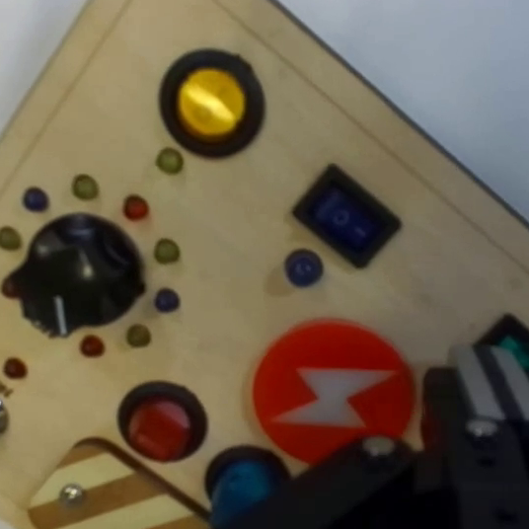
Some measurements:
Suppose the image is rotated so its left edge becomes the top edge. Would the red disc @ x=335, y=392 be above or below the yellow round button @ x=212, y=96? Below.
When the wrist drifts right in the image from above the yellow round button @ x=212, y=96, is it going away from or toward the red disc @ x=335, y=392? Toward.
